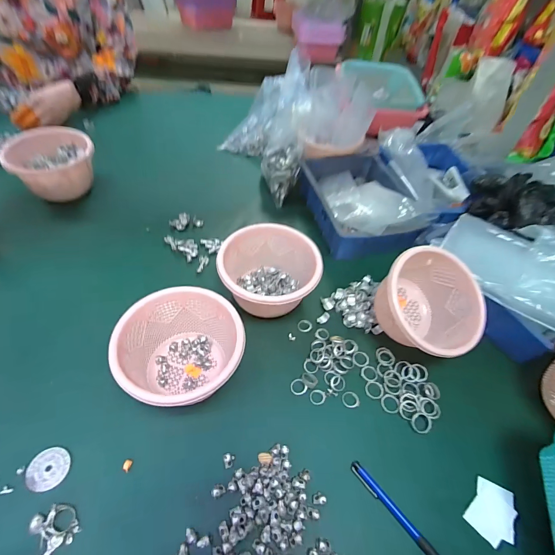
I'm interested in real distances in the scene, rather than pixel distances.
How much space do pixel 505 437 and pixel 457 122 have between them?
674 millimetres

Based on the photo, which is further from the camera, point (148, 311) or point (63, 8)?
point (63, 8)

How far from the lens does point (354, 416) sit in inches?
16.67

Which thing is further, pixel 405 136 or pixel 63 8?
pixel 63 8

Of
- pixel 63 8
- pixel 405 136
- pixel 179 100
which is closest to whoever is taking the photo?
pixel 405 136

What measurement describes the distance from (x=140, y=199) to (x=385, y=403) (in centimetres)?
58.7

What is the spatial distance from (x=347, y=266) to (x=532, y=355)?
298mm

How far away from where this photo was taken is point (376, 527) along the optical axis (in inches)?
14.19

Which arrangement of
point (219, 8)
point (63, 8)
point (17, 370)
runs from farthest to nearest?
point (219, 8)
point (63, 8)
point (17, 370)

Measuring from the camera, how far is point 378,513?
0.365 m

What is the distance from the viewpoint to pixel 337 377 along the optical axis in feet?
1.491

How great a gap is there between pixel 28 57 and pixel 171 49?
1174 millimetres

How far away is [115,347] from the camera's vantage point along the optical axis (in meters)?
0.373

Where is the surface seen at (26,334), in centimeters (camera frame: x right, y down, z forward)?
(-34.2, 7.8, 44.8)

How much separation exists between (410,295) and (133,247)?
18.89 inches

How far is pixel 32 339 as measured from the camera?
44.6 cm

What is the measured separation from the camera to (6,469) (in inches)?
14.18

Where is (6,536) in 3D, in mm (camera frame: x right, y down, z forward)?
(-267, 256, 324)

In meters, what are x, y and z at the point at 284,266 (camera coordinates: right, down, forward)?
(0.012, -0.018, 0.557)

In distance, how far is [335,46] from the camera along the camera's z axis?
61.74 inches

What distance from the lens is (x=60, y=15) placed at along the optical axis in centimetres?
81.9

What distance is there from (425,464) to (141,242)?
0.548 metres

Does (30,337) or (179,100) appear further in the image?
(179,100)
